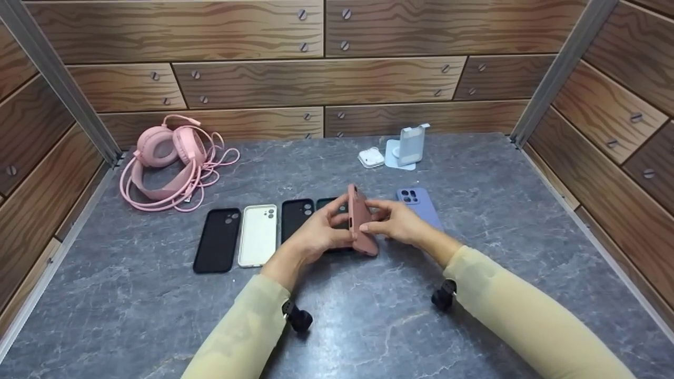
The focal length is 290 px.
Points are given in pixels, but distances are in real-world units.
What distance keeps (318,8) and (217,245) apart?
536 millimetres

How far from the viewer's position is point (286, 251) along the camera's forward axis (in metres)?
0.472

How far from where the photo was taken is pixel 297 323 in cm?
45.3

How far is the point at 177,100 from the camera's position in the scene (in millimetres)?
724

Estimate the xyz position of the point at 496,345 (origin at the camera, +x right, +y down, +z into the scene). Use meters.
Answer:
(0.284, 0.271, 0.477)

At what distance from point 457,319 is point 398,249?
15.8cm

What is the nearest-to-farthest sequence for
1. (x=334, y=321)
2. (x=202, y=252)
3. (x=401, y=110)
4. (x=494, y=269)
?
(x=494, y=269) → (x=334, y=321) → (x=202, y=252) → (x=401, y=110)

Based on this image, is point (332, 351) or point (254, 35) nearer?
point (332, 351)

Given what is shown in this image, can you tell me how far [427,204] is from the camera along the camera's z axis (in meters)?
0.663

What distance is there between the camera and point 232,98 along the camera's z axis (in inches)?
28.68

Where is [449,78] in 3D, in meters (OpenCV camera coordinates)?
(0.317, -0.272, 0.739)

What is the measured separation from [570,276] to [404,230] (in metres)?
0.356

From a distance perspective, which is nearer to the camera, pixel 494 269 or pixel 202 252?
pixel 494 269

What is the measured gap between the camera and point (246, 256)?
575mm

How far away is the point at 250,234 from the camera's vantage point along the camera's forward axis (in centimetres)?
61.0

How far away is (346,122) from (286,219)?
33.9 centimetres

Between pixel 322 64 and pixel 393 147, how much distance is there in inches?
11.80

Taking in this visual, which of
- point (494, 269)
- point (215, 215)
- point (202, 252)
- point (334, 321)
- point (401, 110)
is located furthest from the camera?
point (401, 110)

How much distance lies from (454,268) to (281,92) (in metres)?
0.555

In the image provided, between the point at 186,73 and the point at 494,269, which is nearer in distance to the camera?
the point at 494,269

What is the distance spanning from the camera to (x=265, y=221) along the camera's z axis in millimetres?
633

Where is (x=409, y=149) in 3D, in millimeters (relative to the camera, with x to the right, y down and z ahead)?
(215, -87, 738)

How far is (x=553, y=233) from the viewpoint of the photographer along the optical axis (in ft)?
2.055
